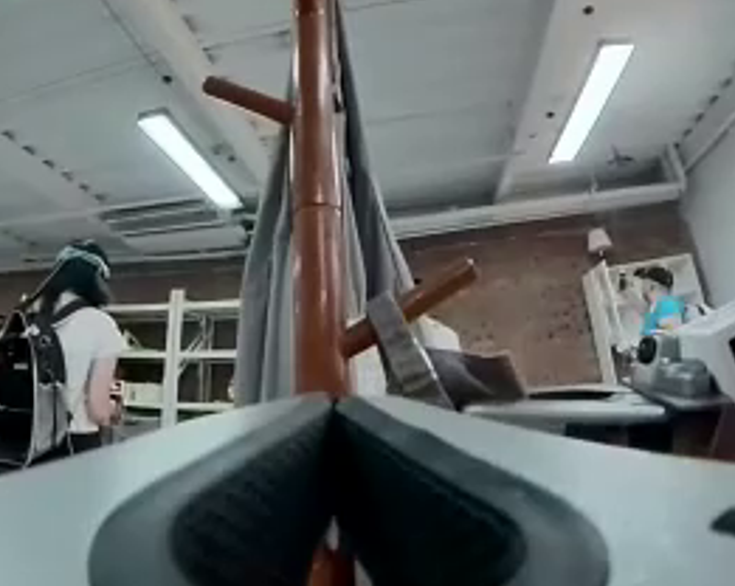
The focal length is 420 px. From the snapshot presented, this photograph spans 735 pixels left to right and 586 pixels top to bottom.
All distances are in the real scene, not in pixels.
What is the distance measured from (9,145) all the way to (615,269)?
5255 mm

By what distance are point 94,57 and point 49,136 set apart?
1.091 m

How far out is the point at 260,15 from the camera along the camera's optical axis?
71.13 inches

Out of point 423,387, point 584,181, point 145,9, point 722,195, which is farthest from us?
point 584,181

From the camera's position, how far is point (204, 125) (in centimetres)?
269.5

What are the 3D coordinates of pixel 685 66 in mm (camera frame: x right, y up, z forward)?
(2317, 1481, 2369)

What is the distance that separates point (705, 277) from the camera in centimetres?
360.1

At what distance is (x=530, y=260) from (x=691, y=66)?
213.8 centimetres

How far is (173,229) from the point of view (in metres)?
3.854

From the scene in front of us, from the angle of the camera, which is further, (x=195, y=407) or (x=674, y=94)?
(x=195, y=407)

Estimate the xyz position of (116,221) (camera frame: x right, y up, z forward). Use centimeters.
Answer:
(-248.4, 63.3, 376.7)

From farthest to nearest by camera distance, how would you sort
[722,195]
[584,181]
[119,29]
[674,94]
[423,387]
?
[584,181]
[722,195]
[674,94]
[119,29]
[423,387]

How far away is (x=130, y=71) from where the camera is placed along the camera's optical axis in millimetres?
2063

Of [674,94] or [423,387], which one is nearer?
[423,387]

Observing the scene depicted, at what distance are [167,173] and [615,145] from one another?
13.053 feet

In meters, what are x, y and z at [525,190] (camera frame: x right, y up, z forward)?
(1.560, 0.963, 3.969)

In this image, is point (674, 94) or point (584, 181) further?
point (584, 181)

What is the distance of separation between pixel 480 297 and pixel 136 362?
10.712ft

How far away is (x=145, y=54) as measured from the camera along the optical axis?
76.59 inches

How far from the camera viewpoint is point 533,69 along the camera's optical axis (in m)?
2.187

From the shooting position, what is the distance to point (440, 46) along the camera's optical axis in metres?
2.154

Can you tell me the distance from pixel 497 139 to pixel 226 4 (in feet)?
7.620

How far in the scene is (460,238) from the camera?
13.242 ft
